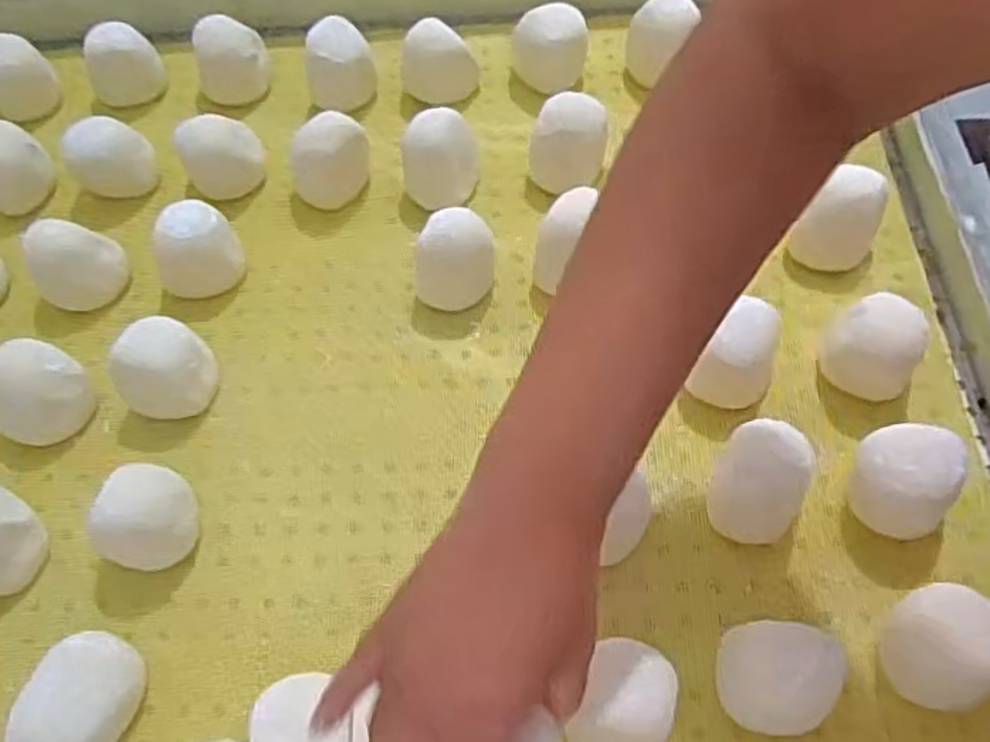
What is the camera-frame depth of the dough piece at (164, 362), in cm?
53.2
